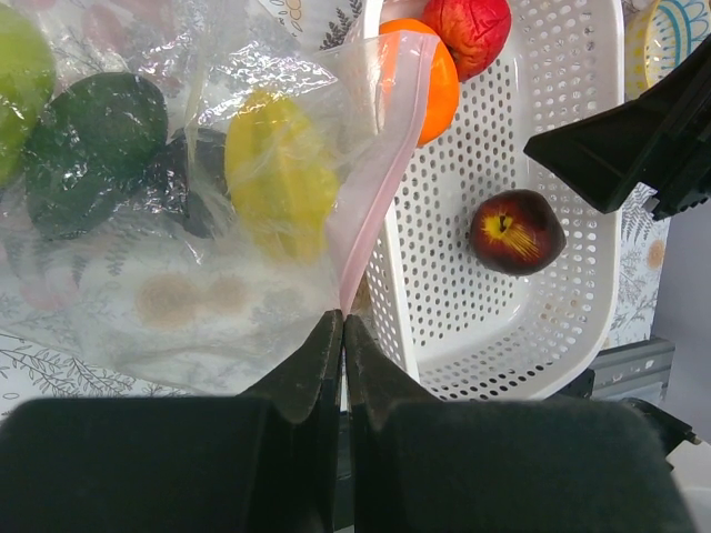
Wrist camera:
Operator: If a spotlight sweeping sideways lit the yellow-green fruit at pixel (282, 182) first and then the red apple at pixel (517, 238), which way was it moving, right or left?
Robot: Right
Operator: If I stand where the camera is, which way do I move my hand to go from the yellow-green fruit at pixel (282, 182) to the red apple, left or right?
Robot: Right
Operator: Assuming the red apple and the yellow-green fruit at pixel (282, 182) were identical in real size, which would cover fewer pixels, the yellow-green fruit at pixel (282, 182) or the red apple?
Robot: The red apple
